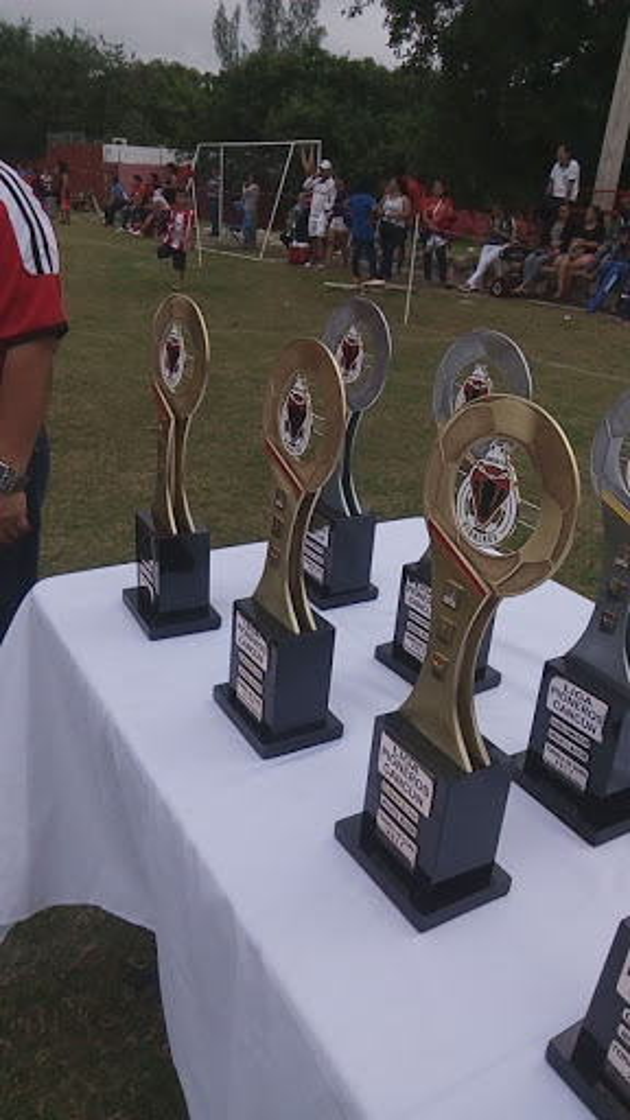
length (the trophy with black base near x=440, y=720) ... 14.1 inches.
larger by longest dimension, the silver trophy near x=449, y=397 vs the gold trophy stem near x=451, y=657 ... The silver trophy.
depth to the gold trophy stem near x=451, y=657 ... 32.7 inches.
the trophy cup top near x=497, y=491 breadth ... 4.0 inches.
